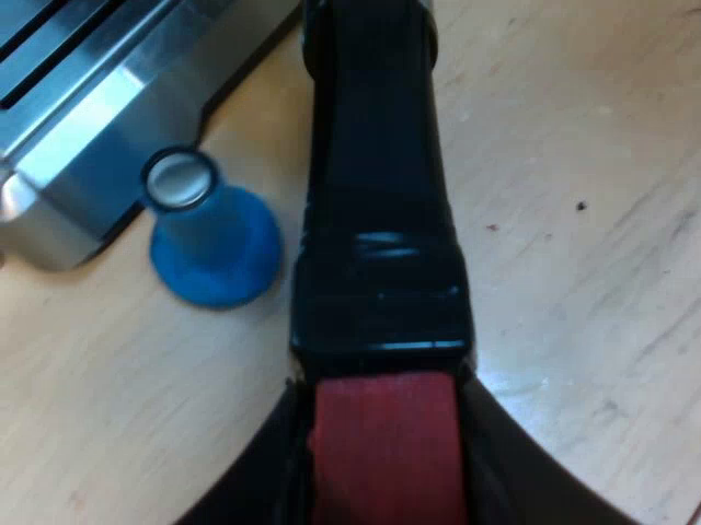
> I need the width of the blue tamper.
46 mm.
